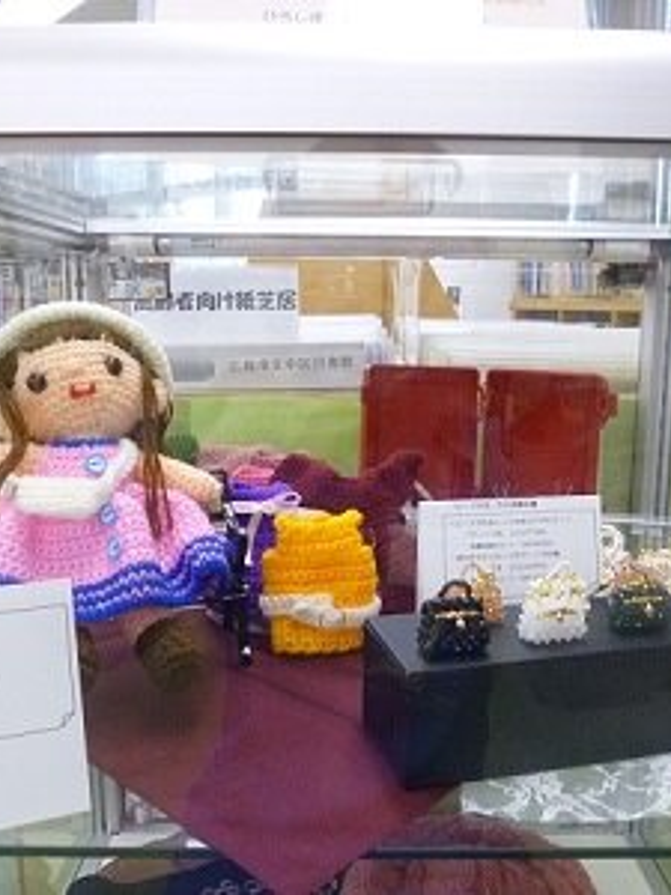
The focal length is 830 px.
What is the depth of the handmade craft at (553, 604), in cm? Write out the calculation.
Endpoints: (559, 563), (559, 643)
Physical size ≈ 4.7 cm
Apparent size = 643 − 563 = 80 px
Distance from the camera = focal length × physical size / apparent size = 830 × 4.7 / 80 = 48.8 cm
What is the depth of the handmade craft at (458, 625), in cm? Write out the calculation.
Endpoints: (453, 580), (453, 660)
Physical size ≈ 4.4 cm
Apparent size = 660 − 580 = 80 px
Distance from the camera = focal length × physical size / apparent size = 830 × 4.4 / 80 = 45.7 cm
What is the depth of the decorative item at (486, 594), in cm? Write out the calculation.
Endpoints: (475, 563), (501, 622)
Physical size ≈ 3.9 cm
Apparent size = √((501 − 475)² + (622 − 563)²) = 64 px
Distance from the camera = focal length × physical size / apparent size = 830 × 3.9 / 64 = 50.6 cm
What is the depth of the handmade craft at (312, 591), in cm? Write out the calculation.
Endpoints: (314, 509), (314, 656)
Physical size ≈ 11.1 cm
Apparent size = 656 − 509 = 147 px
Distance from the camera = focal length × physical size / apparent size = 830 × 11.1 / 147 = 62.7 cm
